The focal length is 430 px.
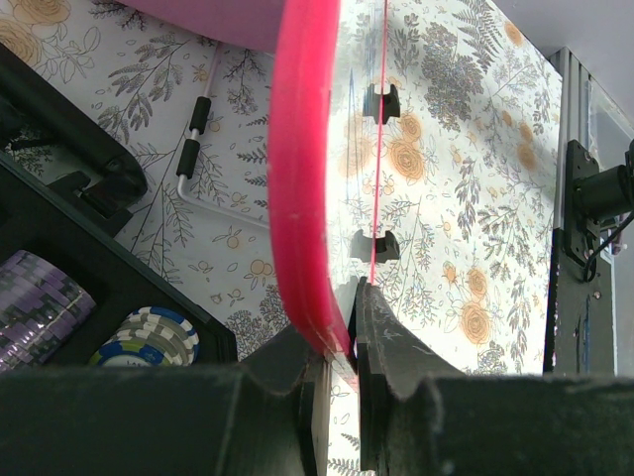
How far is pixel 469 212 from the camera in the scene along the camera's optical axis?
439 millimetres

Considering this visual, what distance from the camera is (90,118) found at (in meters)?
0.276

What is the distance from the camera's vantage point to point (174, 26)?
32.5cm

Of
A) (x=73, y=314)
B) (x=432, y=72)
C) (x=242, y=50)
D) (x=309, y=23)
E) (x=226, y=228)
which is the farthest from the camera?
(x=432, y=72)

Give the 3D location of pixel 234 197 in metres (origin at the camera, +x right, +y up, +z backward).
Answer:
(-0.058, 0.028, -0.309)

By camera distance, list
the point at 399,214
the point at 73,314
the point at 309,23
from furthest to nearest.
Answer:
1. the point at 399,214
2. the point at 73,314
3. the point at 309,23

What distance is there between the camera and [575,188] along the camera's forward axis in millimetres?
550

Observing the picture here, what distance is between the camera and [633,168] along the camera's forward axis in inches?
19.11

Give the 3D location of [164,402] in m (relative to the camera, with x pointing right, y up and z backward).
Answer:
(-0.012, -0.013, -0.034)

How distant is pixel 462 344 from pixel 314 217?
1.173ft

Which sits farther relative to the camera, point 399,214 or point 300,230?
point 399,214

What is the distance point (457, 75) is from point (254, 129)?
0.296m

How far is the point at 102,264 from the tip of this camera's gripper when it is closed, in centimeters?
12.6

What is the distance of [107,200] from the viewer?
0.227 m

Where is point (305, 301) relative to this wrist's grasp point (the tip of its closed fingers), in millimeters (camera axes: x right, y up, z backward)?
(-13, 10, 78)

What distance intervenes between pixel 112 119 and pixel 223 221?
9.4cm

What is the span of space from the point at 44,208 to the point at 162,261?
81 millimetres

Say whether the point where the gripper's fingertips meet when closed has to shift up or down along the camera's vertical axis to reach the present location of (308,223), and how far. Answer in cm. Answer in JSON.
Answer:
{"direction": "up", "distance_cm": 2.2}

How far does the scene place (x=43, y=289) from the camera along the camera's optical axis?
180 millimetres

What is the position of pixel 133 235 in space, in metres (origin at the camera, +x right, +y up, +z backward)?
(-0.111, 0.001, -0.269)

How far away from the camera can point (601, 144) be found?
664 mm

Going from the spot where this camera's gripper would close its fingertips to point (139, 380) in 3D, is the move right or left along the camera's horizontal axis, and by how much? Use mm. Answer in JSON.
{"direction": "left", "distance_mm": 25}

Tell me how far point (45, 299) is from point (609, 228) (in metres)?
0.653

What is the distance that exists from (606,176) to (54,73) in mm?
592

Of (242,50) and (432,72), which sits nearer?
(242,50)

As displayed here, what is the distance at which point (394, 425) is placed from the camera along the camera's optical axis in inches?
1.22
